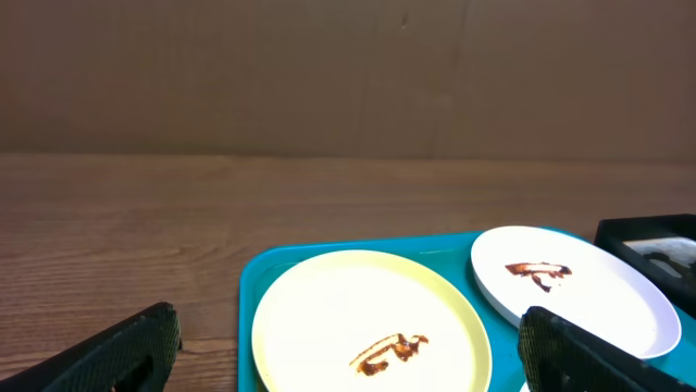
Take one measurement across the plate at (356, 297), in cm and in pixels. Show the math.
True span ≈ 18.6 cm
Edge pixels: (253, 321), (480, 321)
Span in pixels = 480 - 253 = 227 px
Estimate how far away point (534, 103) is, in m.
0.647
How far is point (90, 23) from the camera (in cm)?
47.5
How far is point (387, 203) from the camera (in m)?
0.505
